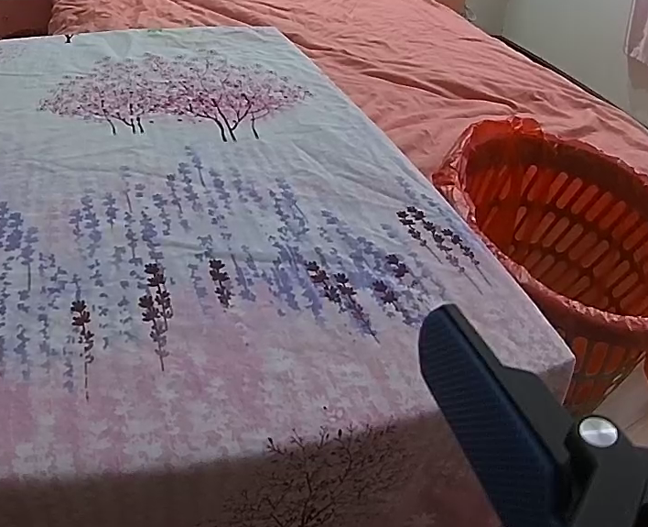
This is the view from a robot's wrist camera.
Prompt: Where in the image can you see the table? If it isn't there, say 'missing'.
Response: <11, 225>

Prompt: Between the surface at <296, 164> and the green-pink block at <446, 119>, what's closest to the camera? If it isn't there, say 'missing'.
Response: missing

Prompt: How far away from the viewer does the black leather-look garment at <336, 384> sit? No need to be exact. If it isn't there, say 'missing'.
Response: missing

